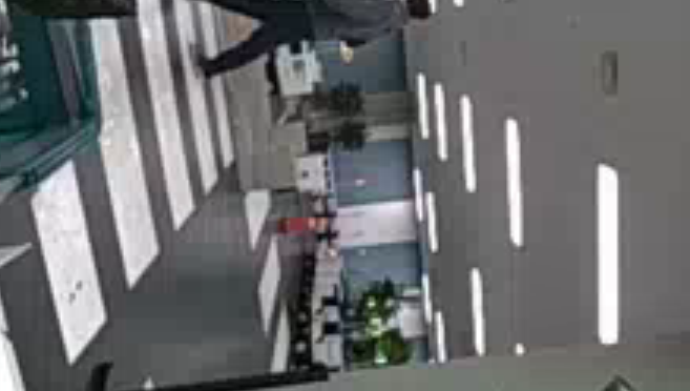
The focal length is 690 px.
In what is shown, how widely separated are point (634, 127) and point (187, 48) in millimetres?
3074

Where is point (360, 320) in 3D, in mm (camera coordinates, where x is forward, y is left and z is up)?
(10647, -261, -1951)

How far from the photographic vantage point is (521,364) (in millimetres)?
3053

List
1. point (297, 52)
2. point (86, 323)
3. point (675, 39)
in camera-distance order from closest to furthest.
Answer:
point (86, 323) < point (675, 39) < point (297, 52)

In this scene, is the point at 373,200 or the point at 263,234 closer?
the point at 263,234

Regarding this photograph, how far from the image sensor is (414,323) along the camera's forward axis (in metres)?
12.464

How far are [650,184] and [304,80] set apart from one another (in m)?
6.152

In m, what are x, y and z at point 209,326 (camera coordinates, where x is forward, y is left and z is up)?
(4.685, 0.911, -0.891)

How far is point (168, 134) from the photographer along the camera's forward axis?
4186mm

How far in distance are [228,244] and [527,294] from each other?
2.893m

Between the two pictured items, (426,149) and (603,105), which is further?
(426,149)

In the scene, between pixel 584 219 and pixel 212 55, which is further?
pixel 212 55

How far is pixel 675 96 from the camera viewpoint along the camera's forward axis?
3.250m

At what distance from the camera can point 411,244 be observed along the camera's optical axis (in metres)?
12.445

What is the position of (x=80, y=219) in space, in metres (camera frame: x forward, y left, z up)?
(2.730, 1.025, -0.094)

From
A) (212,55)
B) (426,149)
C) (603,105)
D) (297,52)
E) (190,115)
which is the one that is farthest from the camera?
(426,149)

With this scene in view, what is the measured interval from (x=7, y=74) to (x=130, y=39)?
3403 mm

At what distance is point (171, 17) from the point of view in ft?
15.026

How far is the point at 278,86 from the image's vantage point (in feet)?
29.753

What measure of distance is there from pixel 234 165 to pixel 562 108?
297.1 cm

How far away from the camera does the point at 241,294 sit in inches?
234.74

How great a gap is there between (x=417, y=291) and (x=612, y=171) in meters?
8.615

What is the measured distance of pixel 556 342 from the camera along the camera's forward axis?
566.0 cm
